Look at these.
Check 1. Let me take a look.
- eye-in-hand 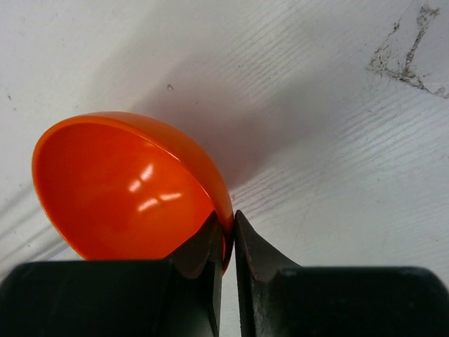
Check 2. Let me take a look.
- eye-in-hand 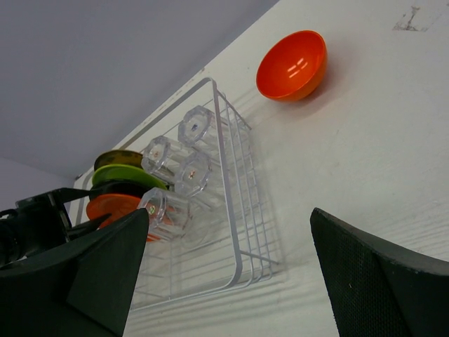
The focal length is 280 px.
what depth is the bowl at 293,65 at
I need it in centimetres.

about 43.7 centimetres

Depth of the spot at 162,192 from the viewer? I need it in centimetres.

about 40.3 centimetres

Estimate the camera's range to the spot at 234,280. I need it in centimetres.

about 27.1 centimetres

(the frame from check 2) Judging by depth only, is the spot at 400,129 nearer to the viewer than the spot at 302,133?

yep

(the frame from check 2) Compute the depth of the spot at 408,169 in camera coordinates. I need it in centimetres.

about 30.3 centimetres

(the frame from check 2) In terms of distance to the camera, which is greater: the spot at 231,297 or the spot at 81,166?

the spot at 81,166

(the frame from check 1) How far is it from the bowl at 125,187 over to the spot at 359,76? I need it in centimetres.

about 15.3 centimetres

